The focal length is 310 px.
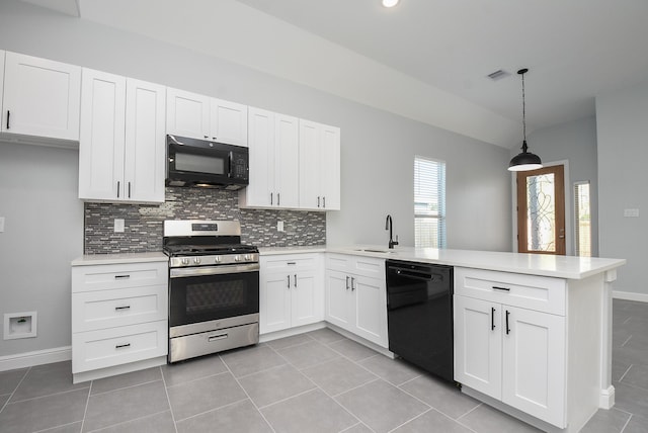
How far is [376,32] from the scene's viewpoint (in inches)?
133

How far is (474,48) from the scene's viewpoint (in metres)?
3.69

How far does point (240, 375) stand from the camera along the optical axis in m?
2.39

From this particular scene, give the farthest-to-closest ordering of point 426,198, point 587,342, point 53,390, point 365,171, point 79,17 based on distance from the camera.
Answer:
1. point 426,198
2. point 365,171
3. point 79,17
4. point 53,390
5. point 587,342

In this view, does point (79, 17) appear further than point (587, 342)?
Yes

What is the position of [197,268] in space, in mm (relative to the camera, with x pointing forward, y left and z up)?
(2621, 1057, -437)

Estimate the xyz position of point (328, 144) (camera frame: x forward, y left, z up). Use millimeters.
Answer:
(3777, -55, 875)

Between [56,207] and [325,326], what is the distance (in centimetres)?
279

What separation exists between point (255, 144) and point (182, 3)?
135 centimetres

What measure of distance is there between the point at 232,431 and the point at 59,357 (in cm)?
193

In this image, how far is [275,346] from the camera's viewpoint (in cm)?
300

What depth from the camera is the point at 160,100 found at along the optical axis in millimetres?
2775

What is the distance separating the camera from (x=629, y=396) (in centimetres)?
208

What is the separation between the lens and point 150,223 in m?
2.98

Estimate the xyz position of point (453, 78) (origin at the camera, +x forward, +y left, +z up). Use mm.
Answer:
(4457, -1841, 1971)

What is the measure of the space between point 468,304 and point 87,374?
2759 millimetres

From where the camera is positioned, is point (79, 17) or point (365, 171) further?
point (365, 171)

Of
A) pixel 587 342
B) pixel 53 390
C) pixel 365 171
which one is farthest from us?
pixel 365 171

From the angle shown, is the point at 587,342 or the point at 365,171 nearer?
the point at 587,342

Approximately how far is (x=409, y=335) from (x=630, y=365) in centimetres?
183

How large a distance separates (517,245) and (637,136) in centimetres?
285

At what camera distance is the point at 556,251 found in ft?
20.3

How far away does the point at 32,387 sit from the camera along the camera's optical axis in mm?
2186
